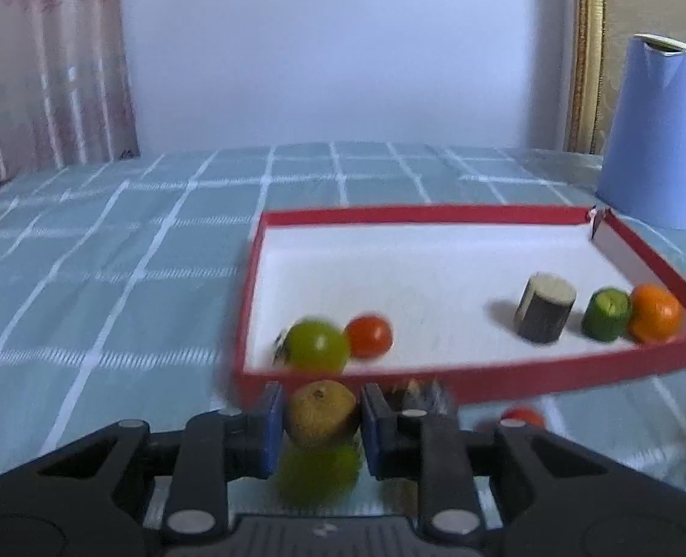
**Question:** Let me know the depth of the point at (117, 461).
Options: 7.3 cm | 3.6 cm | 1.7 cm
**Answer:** 7.3 cm

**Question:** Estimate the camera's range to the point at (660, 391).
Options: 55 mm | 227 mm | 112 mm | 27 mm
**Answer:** 227 mm

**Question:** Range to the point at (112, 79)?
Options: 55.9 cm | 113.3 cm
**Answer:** 113.3 cm

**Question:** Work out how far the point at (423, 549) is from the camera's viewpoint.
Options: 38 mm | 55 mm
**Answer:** 55 mm

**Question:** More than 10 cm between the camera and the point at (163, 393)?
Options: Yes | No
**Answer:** Yes

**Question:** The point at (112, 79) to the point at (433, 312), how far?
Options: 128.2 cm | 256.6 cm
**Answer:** 128.2 cm

